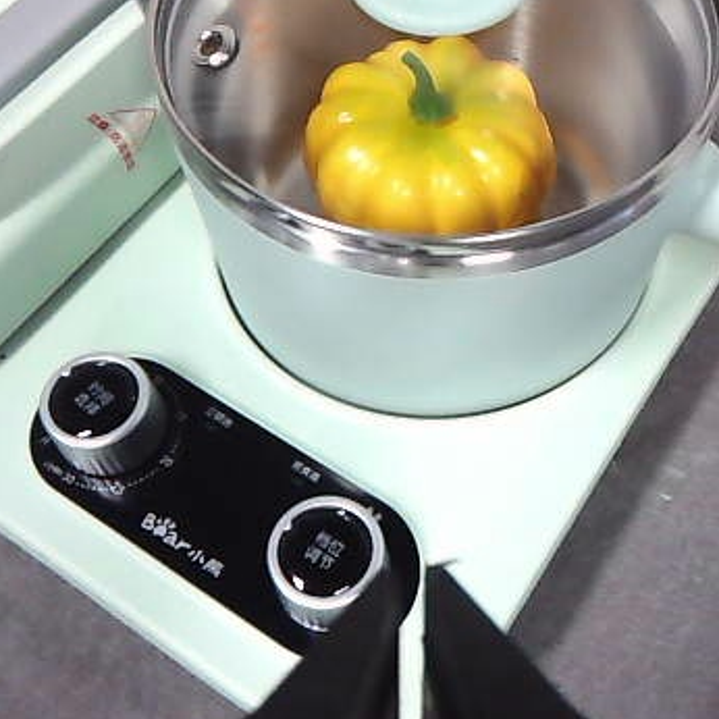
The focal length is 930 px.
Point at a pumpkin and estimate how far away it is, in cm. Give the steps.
Location: (431, 134)
Endpoints: (301, 144), (548, 131)
Apparent span = √((548 − 301)² + (144 − 131)²) = 247 px
Actual span ≈ 7.8 cm
Depth = focal length × actual span / apparent span = 930 × 7.8 / 247 = 29.4 cm
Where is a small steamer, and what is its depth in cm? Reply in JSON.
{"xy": [433, 296], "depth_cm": 23.6}
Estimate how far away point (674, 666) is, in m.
0.314
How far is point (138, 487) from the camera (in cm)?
28.6
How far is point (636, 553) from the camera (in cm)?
33.3
